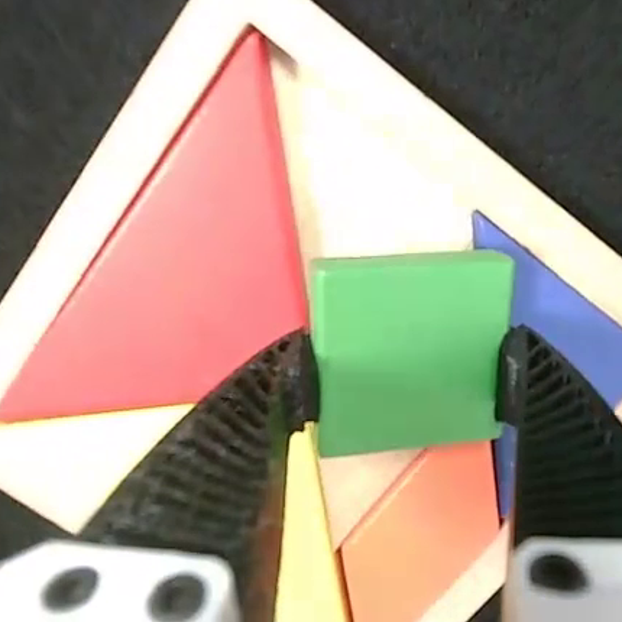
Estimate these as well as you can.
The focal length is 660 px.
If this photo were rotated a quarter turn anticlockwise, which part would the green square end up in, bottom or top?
top

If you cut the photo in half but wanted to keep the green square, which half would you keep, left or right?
right

